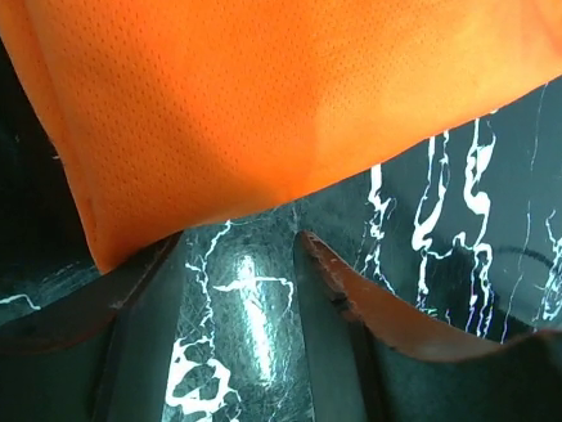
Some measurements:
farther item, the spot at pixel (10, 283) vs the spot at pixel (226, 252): the spot at pixel (226, 252)
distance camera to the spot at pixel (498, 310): 34.2 cm
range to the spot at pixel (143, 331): 10.5 cm
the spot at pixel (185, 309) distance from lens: 16.6 cm
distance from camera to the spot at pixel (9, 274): 12.3 cm
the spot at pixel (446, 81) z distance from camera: 15.4 cm
